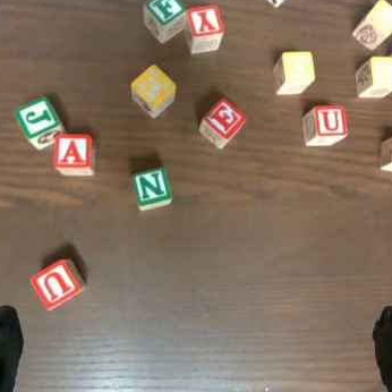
Straight-line distance, the yellow block at <153, 87> to point <282, 18>?
A: 170 millimetres
B: 556 millimetres
C: 253 millimetres
D: 375 millimetres
A
Please tell me the depth of point <282, 18> as seen from the camera.
A: 391 millimetres
B: 278 millimetres
A
Tell me the distance from the viewpoint to point <212, 194>.
A: 502 millimetres
B: 354 millimetres
B
Compute the norm of the vector from point <118, 321> to point <83, 161>.
A: 265 millimetres
B: 144 millimetres
B
Tell me if the yellow block at <153, 87> is nearer to the camera than 150 millimetres.
A: No
B: Yes
A
please estimate depth for point <83, 161>
A: 180 millimetres
B: 314 millimetres
C: 103 millimetres
D: 59 millimetres
B
